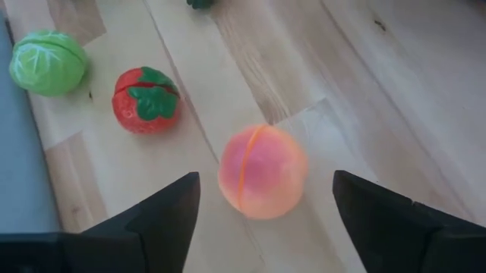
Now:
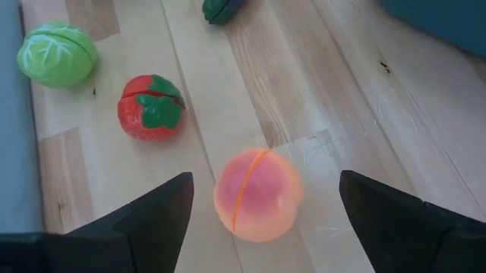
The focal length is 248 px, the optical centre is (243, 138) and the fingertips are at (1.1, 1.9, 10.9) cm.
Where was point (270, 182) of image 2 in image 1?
[272, 158]
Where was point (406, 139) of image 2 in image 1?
[410, 97]
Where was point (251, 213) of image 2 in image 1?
[257, 190]
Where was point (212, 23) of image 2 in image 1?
[195, 7]
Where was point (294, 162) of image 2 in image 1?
[296, 135]
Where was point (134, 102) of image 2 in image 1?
[126, 96]
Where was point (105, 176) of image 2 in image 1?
[113, 175]
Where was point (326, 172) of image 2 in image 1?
[331, 141]
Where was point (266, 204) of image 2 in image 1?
[270, 180]
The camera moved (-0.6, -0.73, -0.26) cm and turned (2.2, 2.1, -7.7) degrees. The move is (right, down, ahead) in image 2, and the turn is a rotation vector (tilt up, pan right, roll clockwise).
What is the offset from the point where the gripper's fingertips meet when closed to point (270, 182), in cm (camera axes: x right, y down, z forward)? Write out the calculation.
In image 1: (272, 158)
Lens distortion: small
With the camera's turn undone = (272, 158) rotated by (-2.2, -2.1, 7.7) degrees = (259, 171)
Parallax in x = 259 - 270 = -11 px
Pixels from centre = 259 - 243 = 16 px
Depth = (focal length · move right - pixels from centre · move ahead) / parallax = (248 · (-0.6) - 16 · (-0.26)) / (-11) = (-148.8 - (-4.16)) / (-11) = -144.64 / (-11) = 13.1 cm
Right of the camera = (x - centre x) · depth / focal length = (270 - 243) · 13.1 / 248 = 1.4 cm
Down from the camera = (y - centre y) · depth / focal length = (182 - 138) · 13.1 / 248 = 2.3 cm
From the fingertips = (right, down, depth) - fingertips = (1.4, 2.3, 13.1) - (1.1, 1.9, 10.9) = (0.3, 0.4, 2.2) cm
Between the fingers? no
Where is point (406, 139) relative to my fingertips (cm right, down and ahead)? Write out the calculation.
In image 1: (410, 97)
Lens distortion: small, but the point shifts too little to triangulate reliably
Estimated depth ≈ 16.8 cm
Right of the camera ≈ 11.2 cm
Down from the camera ≈ 0.1 cm
From the fingertips = (right, down, depth) - fingertips = (11.2, 0.1, 16.8) - (1.1, 1.9, 10.9) = (10.1, -1.8, 5.9) cm
Between the fingers? no
